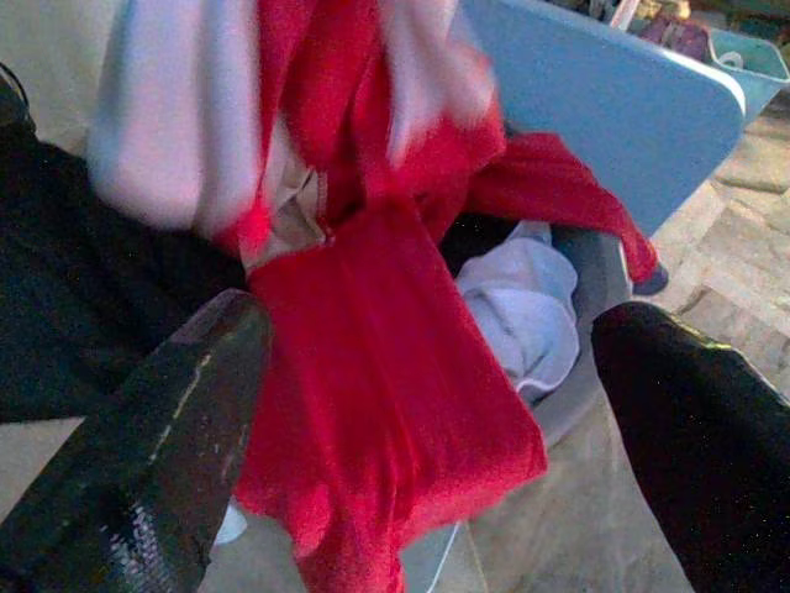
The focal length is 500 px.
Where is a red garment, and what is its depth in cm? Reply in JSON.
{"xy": [393, 429], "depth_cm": 18.0}
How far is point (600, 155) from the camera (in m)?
0.376
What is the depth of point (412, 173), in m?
0.243
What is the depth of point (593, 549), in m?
0.741
